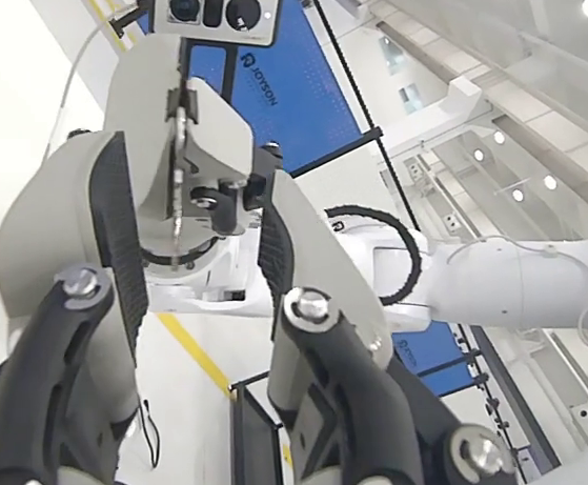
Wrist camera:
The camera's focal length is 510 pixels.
sensor-to-pixel column 398, row 51 distance: 8.32 m.
depth to pixel column 333, row 163: 3.65 m.
measured depth of pixel column 147, row 429: 1.66 m.
depth reading for pixel column 477, row 185: 8.25 m.
